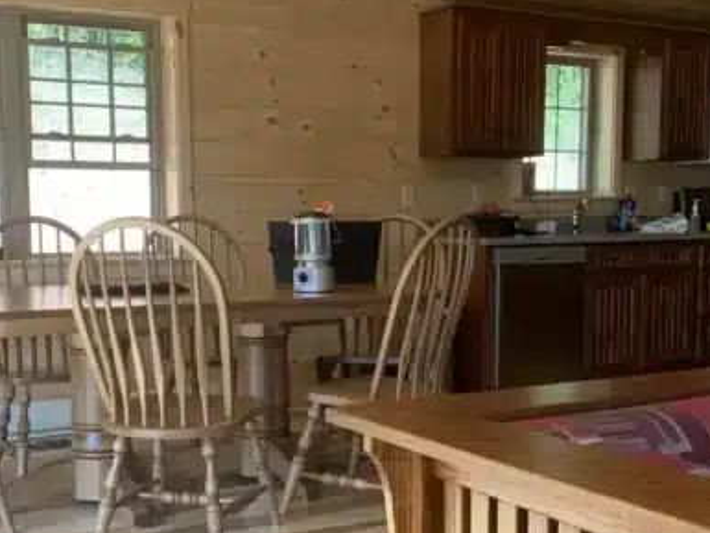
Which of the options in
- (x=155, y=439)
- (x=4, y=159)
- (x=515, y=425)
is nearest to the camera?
(x=515, y=425)

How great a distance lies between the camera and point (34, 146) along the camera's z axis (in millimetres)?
4866

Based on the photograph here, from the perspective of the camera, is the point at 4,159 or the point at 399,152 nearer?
the point at 4,159

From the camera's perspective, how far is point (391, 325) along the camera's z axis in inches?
128

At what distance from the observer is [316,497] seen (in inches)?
149

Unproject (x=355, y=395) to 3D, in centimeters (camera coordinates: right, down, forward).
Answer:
(0, 40, 334)

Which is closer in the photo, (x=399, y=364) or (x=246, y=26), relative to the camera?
(x=399, y=364)

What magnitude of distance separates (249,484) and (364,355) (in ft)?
2.87

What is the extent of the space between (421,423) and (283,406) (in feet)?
7.76

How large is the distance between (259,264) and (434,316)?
2.13 m

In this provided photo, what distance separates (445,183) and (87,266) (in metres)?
3.13

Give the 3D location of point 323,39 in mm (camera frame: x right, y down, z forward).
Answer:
(-153, -1099, 5438)

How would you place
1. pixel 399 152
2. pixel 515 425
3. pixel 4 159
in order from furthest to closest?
pixel 399 152 > pixel 4 159 > pixel 515 425

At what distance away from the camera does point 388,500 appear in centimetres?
153

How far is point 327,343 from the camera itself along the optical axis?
5.52 m

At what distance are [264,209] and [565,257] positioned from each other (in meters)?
1.52

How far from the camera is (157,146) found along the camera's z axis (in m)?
5.13

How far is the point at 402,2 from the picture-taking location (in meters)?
5.63

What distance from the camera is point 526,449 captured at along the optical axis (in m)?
1.33

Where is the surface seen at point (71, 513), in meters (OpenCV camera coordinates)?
(-0.93, 0.81, 3.54)

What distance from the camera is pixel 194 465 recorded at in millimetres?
4245

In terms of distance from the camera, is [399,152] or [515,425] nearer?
[515,425]

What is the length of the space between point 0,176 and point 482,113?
237cm
